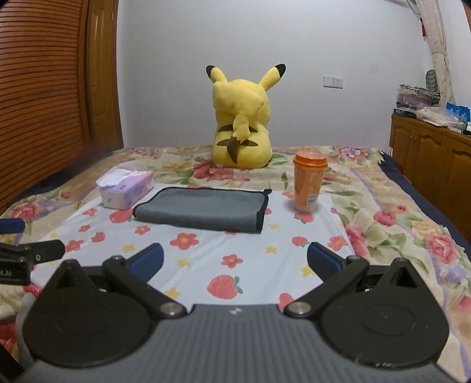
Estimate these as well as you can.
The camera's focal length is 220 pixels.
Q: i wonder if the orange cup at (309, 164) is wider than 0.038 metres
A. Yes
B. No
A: A
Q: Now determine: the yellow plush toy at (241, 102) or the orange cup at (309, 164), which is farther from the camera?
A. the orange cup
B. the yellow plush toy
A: B
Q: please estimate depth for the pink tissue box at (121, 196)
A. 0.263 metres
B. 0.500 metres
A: B
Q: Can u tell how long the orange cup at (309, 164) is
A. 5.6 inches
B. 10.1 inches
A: A
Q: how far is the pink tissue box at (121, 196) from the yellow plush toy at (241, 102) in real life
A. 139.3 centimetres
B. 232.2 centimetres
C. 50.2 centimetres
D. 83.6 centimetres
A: C
